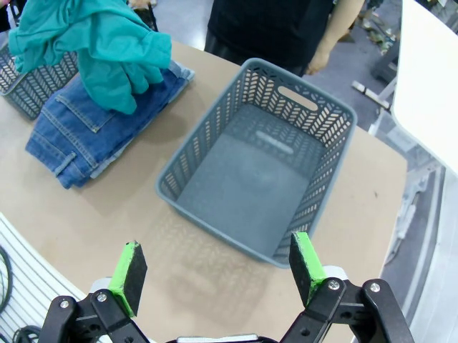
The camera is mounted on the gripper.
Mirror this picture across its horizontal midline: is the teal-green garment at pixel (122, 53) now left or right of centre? left
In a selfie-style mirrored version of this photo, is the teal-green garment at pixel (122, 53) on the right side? yes
